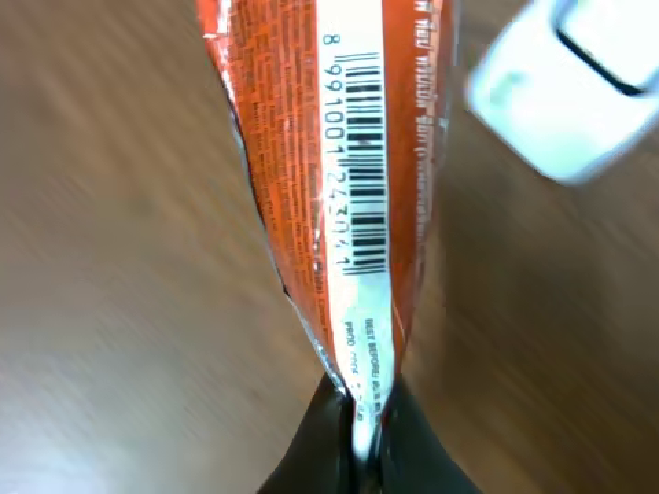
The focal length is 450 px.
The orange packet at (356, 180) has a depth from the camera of 7.4 cm.
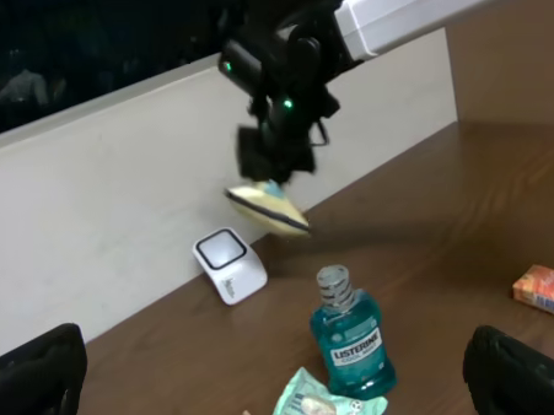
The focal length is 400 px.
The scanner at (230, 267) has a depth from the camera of 66.8 cm.
